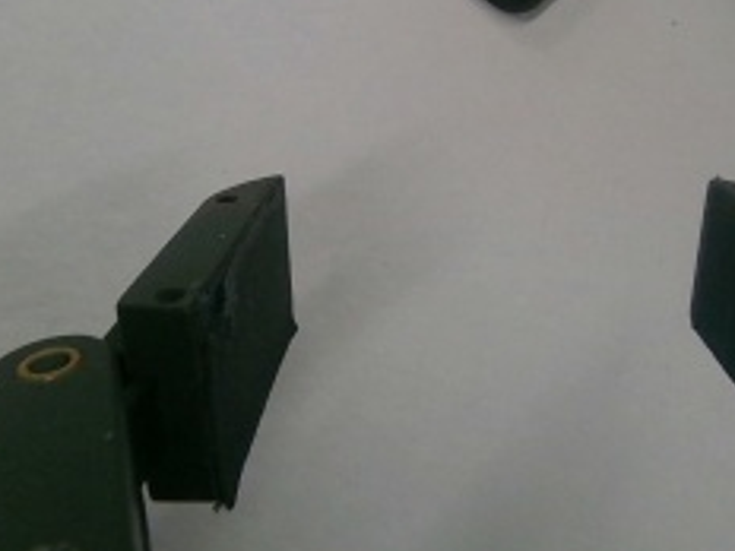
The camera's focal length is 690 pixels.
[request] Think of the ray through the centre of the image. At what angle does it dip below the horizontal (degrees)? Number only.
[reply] 62
